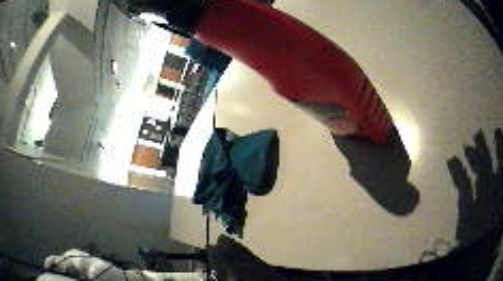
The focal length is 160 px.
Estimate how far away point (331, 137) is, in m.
0.225
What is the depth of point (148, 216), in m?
2.029
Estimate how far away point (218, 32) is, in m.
0.079
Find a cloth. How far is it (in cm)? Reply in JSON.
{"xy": [237, 167], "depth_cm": 39.8}
